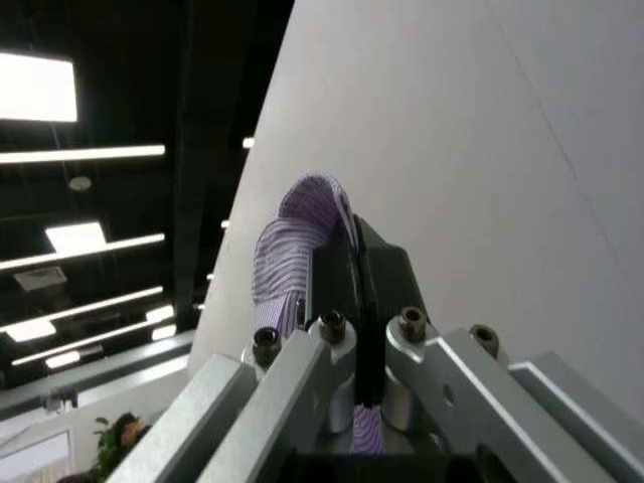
Pixel [22, 68] vs pixel [562, 63], which is nearer the lens?
pixel [562, 63]
I'm trying to figure out if pixel [625, 146] or pixel [478, 146] is closer to the camera. Which?
pixel [625, 146]
which is nearer, pixel [46, 76] or pixel [607, 49]
pixel [607, 49]
I want to know how far pixel [470, 125] is from the camera. (Unit: cm) Digits only.
69
